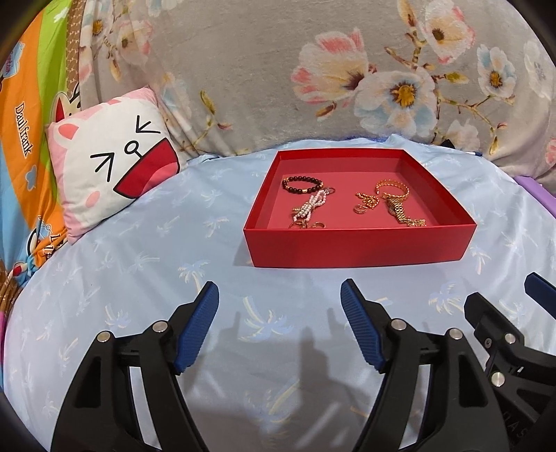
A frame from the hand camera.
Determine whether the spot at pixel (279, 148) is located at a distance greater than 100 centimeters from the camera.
No
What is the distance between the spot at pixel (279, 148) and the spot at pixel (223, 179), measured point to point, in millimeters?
~188 millimeters
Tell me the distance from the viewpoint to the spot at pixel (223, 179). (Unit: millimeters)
~401 millimeters
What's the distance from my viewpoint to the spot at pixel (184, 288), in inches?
~7.9 inches
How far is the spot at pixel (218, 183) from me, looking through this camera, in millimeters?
~393 millimeters
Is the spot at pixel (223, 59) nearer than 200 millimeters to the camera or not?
No
